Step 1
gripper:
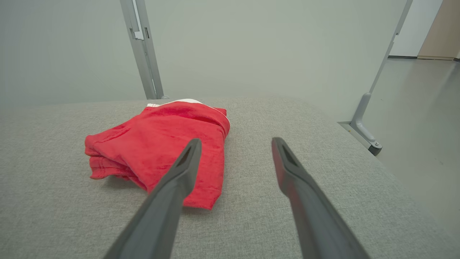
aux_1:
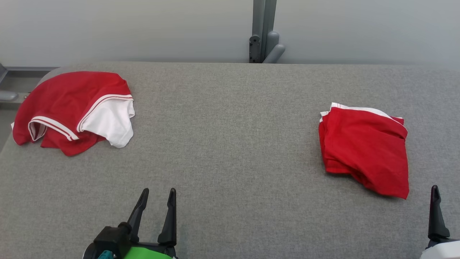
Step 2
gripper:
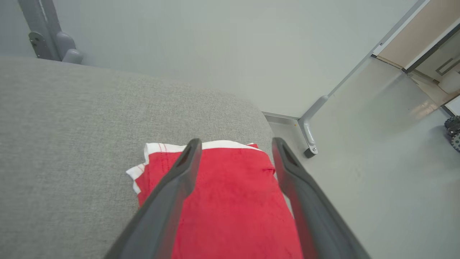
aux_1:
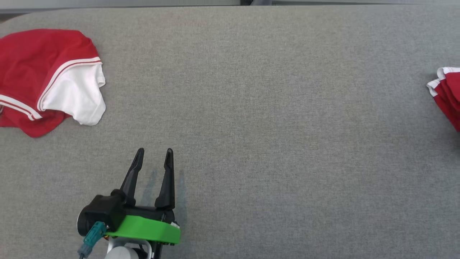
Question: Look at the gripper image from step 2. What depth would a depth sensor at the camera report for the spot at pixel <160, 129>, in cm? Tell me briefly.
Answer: Around 23.8 cm.

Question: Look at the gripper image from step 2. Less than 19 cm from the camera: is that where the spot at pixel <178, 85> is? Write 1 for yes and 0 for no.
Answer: 0

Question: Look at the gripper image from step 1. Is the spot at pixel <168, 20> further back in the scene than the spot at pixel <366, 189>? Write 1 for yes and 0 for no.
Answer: 1

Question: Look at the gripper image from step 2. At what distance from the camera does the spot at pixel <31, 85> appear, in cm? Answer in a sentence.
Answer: I'd say 20.8 cm.

